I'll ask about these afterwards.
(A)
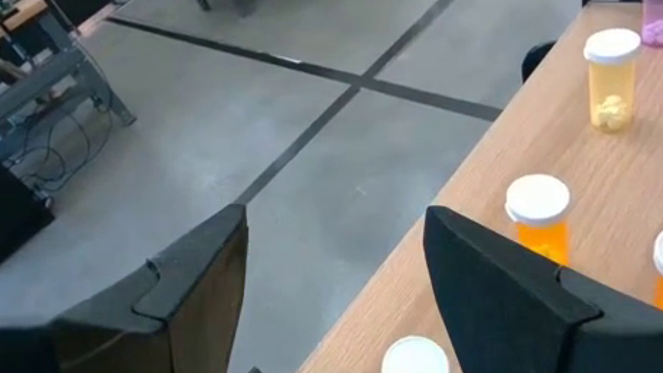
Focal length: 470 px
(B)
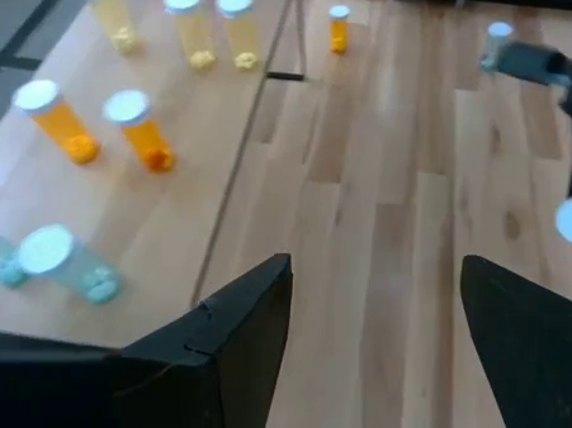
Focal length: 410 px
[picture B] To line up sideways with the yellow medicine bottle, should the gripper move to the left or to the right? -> Left
